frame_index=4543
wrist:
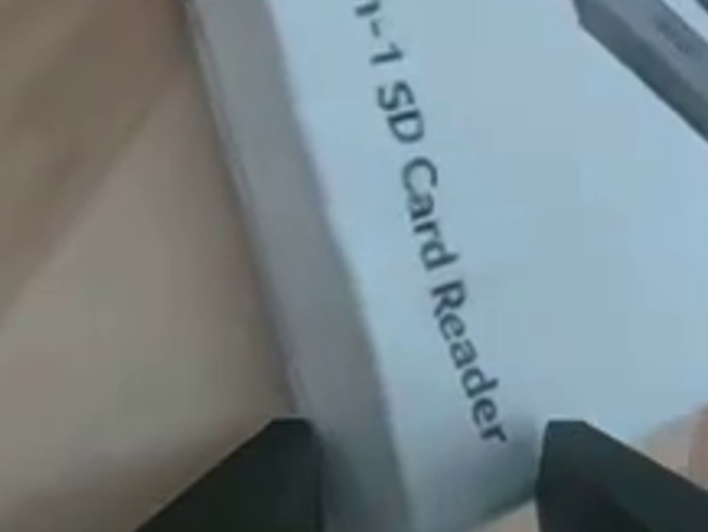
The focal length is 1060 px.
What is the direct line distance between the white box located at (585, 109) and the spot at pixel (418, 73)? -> Approximately 2.2 centimeters
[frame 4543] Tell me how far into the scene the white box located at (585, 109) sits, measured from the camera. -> Approximately 11.5 centimeters
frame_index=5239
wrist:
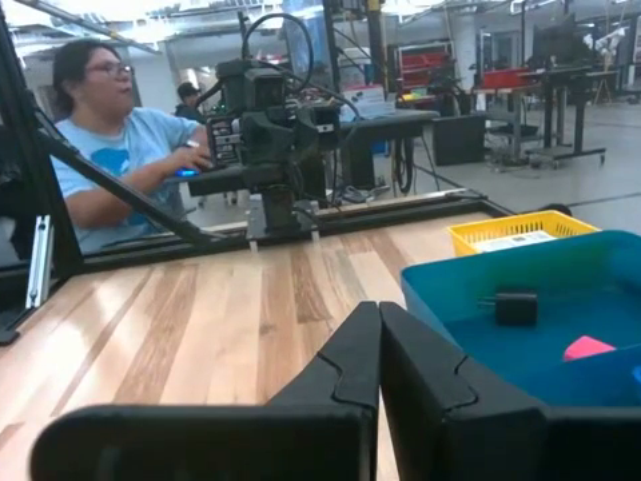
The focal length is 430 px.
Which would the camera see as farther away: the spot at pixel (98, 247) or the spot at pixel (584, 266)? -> The spot at pixel (98, 247)
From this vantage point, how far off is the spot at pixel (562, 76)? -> Approximately 333.1 centimeters
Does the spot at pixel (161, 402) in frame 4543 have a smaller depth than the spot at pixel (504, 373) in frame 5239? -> Yes
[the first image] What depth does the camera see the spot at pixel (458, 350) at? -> Approximately 10.0 centimeters
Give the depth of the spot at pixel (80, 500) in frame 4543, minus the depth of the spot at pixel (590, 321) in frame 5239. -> -31.4 centimeters
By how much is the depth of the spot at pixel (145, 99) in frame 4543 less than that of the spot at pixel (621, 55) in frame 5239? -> 342.7 centimeters
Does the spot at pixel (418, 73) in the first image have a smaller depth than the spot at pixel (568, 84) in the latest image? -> Yes
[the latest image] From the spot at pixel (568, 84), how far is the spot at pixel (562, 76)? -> Approximately 9.2 centimeters
